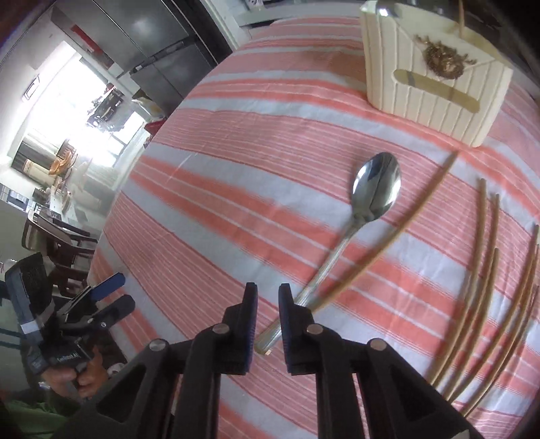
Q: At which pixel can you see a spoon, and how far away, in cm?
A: (375,189), 15.0 cm
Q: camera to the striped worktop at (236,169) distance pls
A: 22.5 cm
